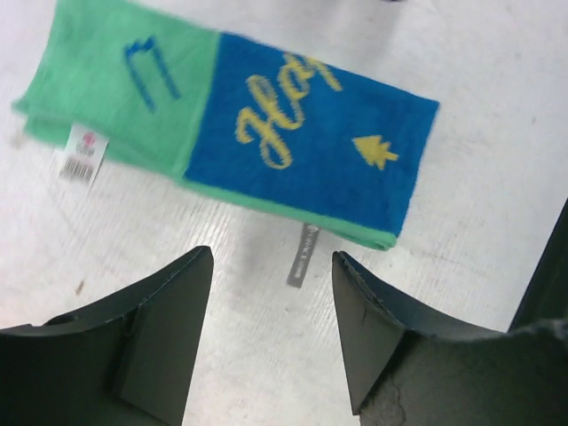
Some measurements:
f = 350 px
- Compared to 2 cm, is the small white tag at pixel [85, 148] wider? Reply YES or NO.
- YES
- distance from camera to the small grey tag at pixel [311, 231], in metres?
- about 0.291 m
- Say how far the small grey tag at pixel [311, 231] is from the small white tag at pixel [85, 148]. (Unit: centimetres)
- about 19.6 cm
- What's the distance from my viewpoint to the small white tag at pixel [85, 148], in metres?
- about 0.281 m
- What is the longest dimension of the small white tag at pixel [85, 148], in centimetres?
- about 4.5 cm
